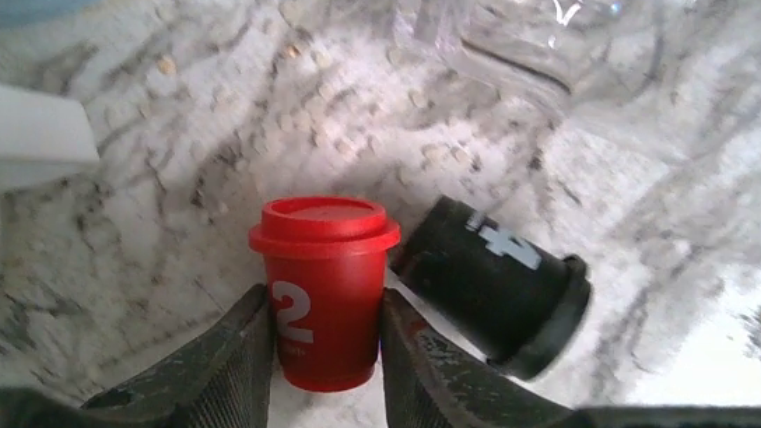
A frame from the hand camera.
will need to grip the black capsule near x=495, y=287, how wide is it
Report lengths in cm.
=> 2.7 cm
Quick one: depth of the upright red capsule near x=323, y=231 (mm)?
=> 119 mm
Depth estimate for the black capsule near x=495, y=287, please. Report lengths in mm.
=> 126 mm
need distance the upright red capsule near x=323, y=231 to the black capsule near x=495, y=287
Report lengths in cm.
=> 4.2 cm
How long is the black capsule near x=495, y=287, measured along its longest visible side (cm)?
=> 4.2 cm
